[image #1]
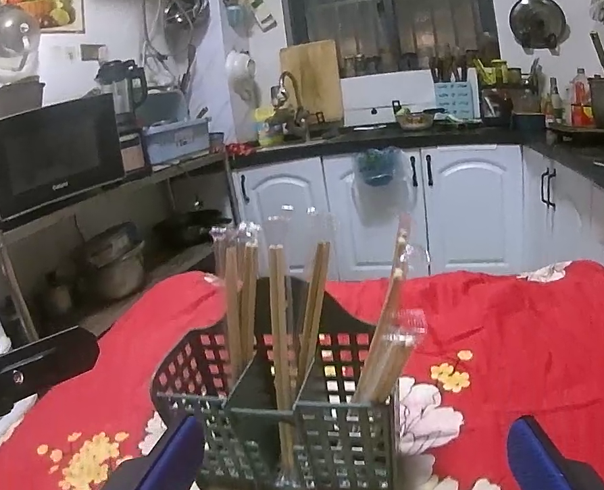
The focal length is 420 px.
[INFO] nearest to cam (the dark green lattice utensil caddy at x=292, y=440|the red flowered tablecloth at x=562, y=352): the dark green lattice utensil caddy
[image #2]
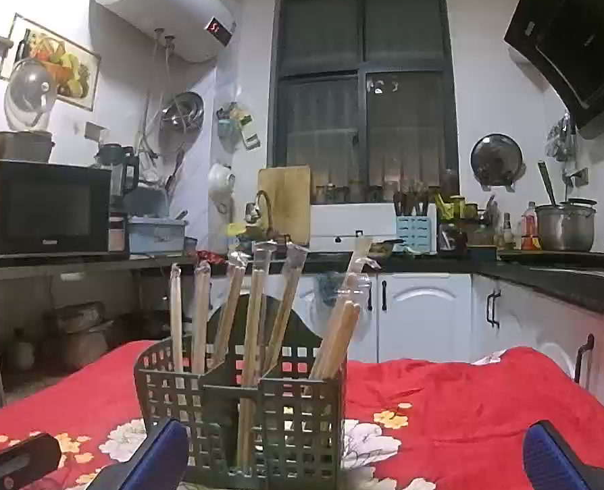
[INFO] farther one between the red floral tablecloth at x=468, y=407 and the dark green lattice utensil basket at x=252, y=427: the red floral tablecloth
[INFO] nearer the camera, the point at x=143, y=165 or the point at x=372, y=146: the point at x=143, y=165
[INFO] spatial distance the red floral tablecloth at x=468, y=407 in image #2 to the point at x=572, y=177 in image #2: 178.2 cm
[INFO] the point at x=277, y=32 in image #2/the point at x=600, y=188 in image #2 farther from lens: the point at x=277, y=32 in image #2
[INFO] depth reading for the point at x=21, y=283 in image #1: 117.8 cm
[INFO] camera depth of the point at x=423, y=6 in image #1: 194.4 cm
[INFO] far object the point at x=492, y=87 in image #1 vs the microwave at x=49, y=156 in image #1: the point at x=492, y=87 in image #1
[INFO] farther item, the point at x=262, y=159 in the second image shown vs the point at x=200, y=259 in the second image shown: the point at x=262, y=159 in the second image shown
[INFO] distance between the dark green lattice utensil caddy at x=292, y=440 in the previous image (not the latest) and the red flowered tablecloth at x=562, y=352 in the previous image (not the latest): 30.2 cm
